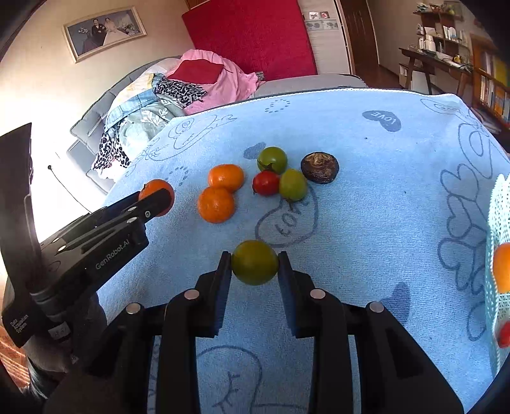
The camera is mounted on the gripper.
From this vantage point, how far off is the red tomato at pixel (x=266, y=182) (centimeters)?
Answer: Maybe 19.8 centimeters.
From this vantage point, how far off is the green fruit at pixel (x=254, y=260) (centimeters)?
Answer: Maybe 11.0 centimeters.
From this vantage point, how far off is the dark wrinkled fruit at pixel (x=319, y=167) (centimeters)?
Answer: Maybe 18.8 centimeters.
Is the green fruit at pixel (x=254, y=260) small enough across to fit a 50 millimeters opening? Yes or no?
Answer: Yes
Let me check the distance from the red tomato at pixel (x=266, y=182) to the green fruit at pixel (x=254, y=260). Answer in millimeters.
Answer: Looks like 106 millimeters.
